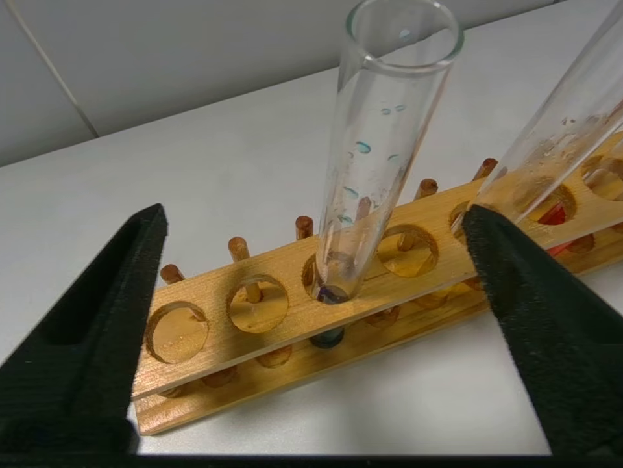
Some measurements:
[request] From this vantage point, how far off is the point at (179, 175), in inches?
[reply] Depth: 11.4 inches.
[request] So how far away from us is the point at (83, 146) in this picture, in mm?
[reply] That's 306 millimetres.
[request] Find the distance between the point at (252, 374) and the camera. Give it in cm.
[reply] 21.0 centimetres.
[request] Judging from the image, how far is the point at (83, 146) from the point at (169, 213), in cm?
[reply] approx 10.0 centimetres
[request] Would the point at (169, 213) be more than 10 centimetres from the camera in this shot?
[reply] Yes.
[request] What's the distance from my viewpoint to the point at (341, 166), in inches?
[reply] Its depth is about 3.5 inches.
